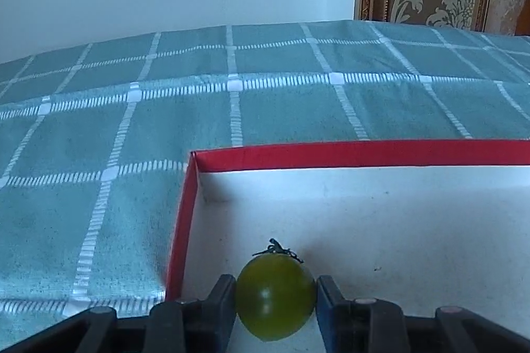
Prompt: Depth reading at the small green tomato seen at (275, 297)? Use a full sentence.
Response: The estimated depth of the small green tomato seen at (275, 297) from the camera is 13.3 centimeters.

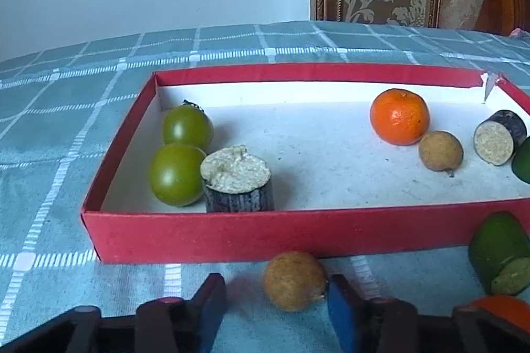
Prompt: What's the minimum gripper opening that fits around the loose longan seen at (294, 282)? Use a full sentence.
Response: In reality, the loose longan seen at (294, 282) is 2.6 centimeters wide.

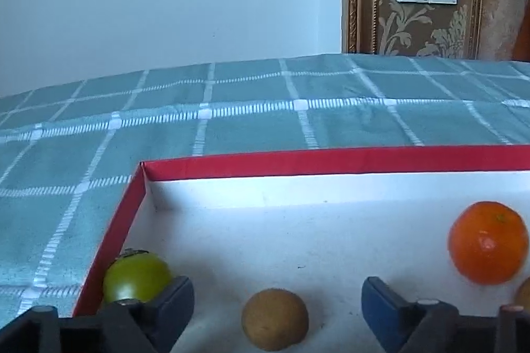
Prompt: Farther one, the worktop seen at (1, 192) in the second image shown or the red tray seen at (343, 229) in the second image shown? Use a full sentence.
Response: Ranking the worktop seen at (1, 192) in the second image shown and the red tray seen at (343, 229) in the second image shown by depth, the farther comes out as the worktop.

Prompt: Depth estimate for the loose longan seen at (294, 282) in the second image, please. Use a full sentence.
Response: The picture puts the loose longan seen at (294, 282) in the second image at a depth of 15.2 centimeters.

